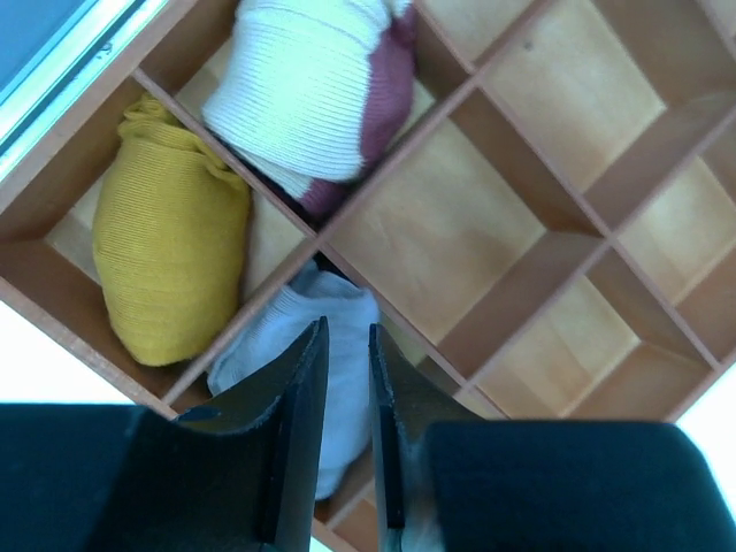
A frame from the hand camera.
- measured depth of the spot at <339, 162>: 0.160 metres
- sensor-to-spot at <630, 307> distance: 0.219 metres
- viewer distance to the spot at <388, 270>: 0.216 metres
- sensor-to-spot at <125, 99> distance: 0.155 metres
